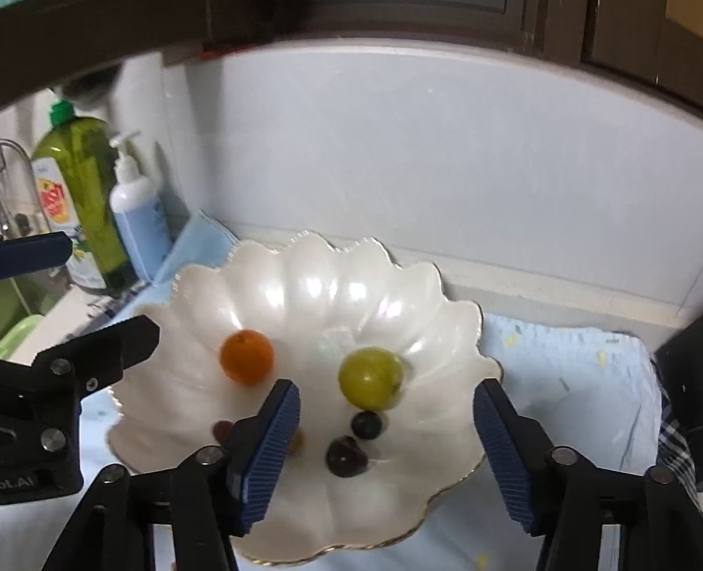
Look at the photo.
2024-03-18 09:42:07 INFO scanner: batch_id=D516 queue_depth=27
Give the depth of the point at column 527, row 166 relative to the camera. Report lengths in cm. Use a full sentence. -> From the viewpoint of this photo, the point at column 527, row 166 is 25.5 cm away.
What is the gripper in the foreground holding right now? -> It isn't holding anything; its jaws are open over the bowl area.
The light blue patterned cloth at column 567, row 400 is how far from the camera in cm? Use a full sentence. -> Looking through the camera, the light blue patterned cloth at column 567, row 400 is about 25.2 cm away.
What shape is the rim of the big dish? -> The rim is wavy and scalloped, like flower petals.
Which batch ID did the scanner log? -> The scanner logged batch ID D516.
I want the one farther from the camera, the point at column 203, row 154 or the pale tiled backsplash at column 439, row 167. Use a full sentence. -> Comparing how far the point at column 203, row 154 and the pale tiled backsplash at column 439, row 167 are from the camera, the farther is the point at column 203, row 154.
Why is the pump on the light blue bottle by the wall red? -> The pump on that bottle is actually white, not red.
